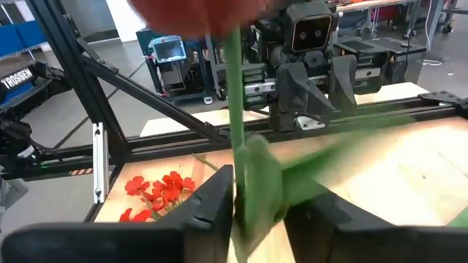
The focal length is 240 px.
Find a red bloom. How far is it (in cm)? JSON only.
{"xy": [137, 185], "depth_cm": 37.1}
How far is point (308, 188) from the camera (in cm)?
7.6
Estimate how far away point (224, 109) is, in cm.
64.5
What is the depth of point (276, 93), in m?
0.287
